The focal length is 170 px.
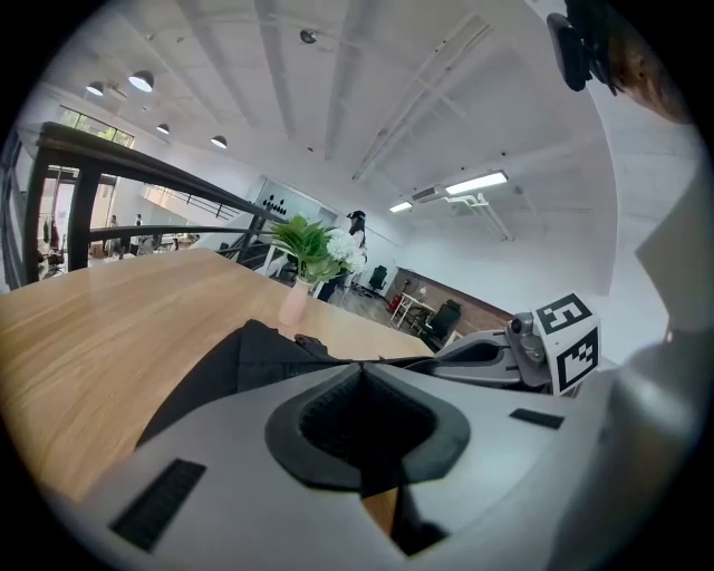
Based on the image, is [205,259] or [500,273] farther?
[500,273]

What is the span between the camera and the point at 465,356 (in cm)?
18.6

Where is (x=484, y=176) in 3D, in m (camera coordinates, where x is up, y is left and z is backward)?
(1.474, -1.761, -1.759)

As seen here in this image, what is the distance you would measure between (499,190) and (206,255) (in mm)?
3761

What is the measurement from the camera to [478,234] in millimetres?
3324

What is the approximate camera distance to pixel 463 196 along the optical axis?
95.42 inches

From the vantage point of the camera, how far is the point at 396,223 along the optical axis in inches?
230.72

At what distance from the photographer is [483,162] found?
2.027 m

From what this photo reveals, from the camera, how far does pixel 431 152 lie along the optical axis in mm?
2572

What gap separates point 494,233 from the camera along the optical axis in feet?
8.980

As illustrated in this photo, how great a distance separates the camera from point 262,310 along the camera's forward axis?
427 mm

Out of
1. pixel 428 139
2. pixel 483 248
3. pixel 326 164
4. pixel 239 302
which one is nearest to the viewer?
pixel 239 302

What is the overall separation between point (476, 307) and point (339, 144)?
205.47 inches

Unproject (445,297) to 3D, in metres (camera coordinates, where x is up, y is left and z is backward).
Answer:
(-0.329, -2.083, -3.685)

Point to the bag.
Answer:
(234, 369)

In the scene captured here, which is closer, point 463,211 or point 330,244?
point 330,244

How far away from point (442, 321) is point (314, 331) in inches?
133.28

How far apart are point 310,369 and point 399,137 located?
374.3cm
